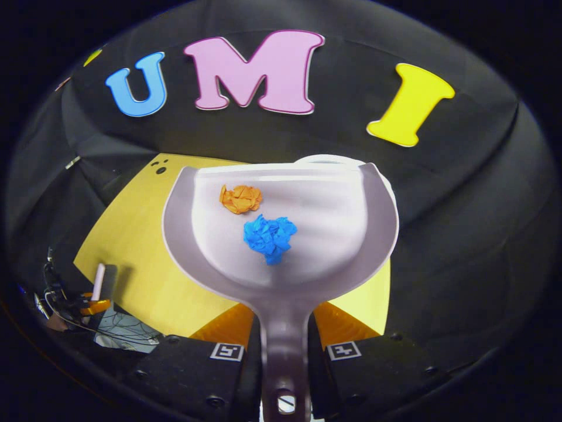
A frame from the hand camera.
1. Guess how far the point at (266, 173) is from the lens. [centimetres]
18.7 centimetres
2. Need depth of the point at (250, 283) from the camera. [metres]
0.145 metres
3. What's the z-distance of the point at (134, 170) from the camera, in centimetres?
48.8 centimetres
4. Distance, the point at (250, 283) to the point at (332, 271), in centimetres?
7.0 centimetres
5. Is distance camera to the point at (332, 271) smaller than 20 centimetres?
Yep
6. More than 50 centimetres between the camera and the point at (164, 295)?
Nope
